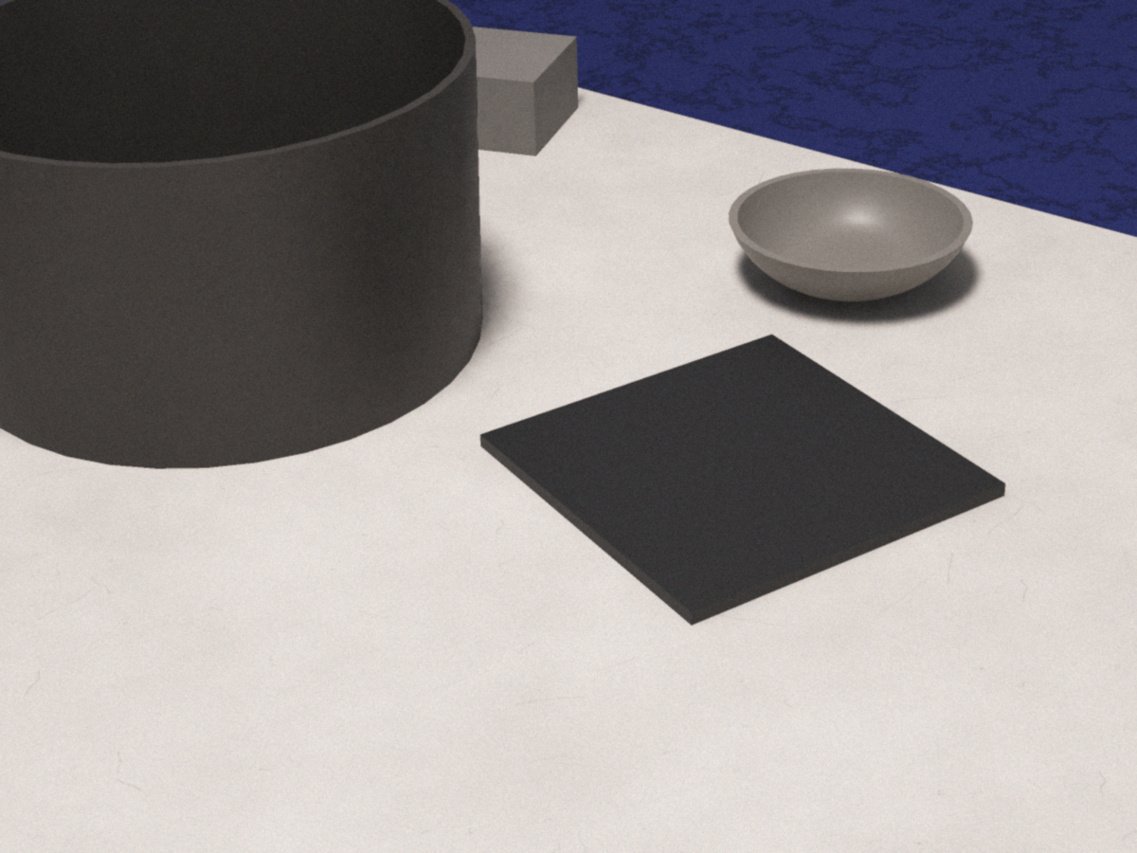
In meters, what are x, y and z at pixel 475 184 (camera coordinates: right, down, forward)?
(-0.028, -0.073, 0.625)

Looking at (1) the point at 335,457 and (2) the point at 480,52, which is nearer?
(1) the point at 335,457

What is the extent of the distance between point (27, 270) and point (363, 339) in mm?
95

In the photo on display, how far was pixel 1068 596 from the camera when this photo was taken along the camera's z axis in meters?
0.527

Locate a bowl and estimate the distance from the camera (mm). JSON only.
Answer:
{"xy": [850, 231], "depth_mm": 703}

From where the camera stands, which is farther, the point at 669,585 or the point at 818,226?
the point at 818,226

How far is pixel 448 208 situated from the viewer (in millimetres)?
602

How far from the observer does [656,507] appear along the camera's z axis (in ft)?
1.839

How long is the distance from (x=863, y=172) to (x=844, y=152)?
7.284 feet

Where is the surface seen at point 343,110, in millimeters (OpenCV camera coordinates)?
(-77, -108, 701)

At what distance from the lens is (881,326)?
65.4cm

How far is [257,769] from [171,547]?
0.325ft

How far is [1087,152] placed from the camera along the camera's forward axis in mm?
2864

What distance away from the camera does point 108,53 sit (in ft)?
2.254

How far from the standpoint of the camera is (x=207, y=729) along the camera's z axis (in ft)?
1.610

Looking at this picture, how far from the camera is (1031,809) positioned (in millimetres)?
459

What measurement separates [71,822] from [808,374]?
26.4cm

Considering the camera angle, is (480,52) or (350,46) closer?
(350,46)
